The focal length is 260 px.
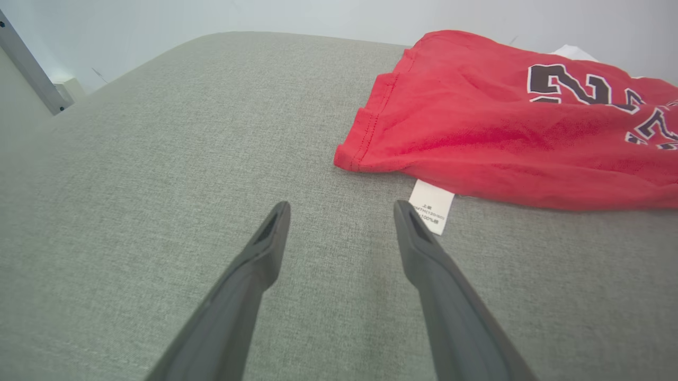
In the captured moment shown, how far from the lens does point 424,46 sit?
1.054ft

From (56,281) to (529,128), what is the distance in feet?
1.083

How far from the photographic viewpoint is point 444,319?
0.216ft

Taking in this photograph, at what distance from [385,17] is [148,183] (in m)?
0.529

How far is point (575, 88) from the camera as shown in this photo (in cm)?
24.0

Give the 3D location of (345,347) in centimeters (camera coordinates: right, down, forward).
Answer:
(0.3, 7.3, 12.7)

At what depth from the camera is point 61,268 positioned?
0.146 metres

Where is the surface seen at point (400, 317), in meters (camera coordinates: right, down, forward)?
(0.033, 0.061, 0.134)

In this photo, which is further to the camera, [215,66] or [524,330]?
[215,66]

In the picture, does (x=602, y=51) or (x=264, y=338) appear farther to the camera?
(x=602, y=51)

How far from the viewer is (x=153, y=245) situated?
0.154 meters

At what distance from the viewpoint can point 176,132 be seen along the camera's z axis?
209 mm

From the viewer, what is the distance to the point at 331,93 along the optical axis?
244 millimetres

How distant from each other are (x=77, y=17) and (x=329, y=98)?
0.771 meters

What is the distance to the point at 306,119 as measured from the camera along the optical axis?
21.8 cm

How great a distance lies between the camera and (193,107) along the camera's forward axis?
23.1cm

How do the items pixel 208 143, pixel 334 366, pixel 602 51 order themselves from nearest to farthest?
1. pixel 334 366
2. pixel 208 143
3. pixel 602 51

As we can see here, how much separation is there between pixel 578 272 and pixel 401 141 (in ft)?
0.444

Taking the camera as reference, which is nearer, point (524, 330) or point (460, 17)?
point (524, 330)

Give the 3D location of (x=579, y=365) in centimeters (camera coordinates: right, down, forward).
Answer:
(12.1, 8.2, 12.1)

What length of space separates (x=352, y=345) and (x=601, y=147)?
0.759ft

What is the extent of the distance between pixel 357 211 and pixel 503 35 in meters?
0.565

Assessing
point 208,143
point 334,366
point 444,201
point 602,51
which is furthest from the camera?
point 602,51
